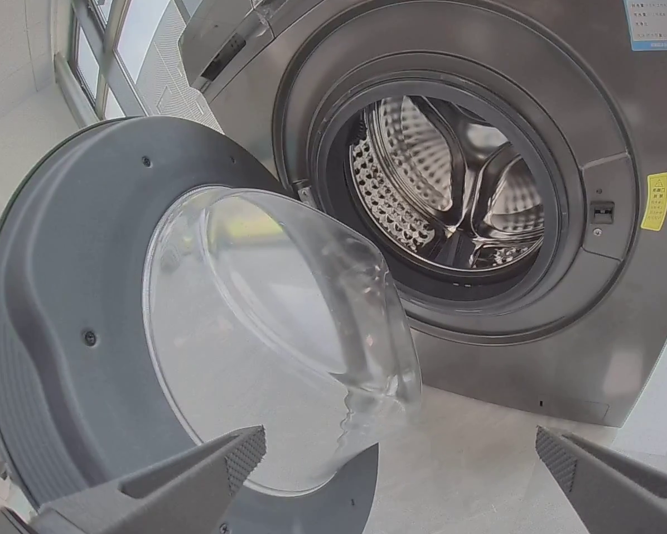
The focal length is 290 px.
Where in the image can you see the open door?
[80,326]

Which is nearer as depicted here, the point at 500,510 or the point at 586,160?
the point at 586,160

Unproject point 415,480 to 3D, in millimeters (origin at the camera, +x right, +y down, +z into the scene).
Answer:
(149, 433, 480)

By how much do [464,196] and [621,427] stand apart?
565mm

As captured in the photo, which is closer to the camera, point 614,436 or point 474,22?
point 474,22

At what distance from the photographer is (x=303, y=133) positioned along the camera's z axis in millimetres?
350

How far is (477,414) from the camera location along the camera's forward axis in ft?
1.70

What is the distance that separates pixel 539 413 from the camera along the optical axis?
430mm

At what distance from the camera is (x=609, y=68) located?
0.385ft

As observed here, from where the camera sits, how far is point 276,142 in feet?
1.27

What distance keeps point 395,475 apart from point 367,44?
702 mm

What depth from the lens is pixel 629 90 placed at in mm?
115

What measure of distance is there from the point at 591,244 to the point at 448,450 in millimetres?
497

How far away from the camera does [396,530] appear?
417mm

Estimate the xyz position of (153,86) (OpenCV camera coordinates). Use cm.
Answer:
(-131.8, -126.0, 176.0)

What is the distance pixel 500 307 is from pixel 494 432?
13.19 inches

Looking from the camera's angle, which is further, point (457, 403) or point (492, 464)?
point (457, 403)

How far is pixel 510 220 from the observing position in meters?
0.52
